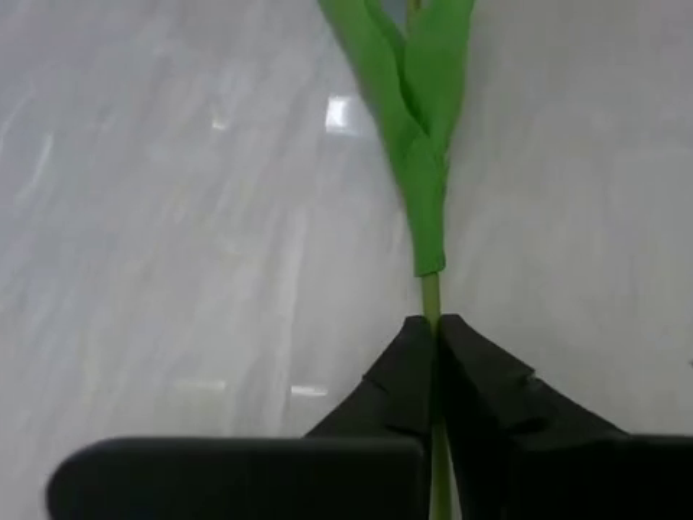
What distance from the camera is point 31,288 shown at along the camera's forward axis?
12.8cm

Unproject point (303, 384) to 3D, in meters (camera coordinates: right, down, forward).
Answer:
(-0.010, 0.030, 0.113)

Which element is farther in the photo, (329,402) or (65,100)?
(65,100)

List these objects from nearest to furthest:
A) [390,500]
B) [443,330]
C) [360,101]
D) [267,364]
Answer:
[390,500] < [443,330] < [267,364] < [360,101]

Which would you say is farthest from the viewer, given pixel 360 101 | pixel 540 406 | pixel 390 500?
pixel 360 101

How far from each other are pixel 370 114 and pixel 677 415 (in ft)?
0.36

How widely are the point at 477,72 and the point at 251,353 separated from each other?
0.328 feet

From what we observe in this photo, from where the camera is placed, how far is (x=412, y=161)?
12.1 centimetres

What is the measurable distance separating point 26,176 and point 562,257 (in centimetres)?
14.7

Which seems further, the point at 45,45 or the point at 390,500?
the point at 45,45

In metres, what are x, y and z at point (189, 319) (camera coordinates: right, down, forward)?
(-0.039, 0.015, 0.121)

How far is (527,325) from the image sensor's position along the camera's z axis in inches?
4.36

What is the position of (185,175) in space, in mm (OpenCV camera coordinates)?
(-44, -23, 133)

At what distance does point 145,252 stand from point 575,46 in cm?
13.5

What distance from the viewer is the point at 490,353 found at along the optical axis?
8.1 cm

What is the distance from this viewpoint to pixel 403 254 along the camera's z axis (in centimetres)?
12.1

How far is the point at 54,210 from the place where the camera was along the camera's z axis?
0.439 ft

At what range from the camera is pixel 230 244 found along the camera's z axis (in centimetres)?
12.6

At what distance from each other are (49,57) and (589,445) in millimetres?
175

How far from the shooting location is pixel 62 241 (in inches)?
5.15

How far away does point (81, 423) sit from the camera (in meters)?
0.12

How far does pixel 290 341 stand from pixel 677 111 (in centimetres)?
12.4

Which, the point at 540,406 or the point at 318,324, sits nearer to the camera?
the point at 540,406
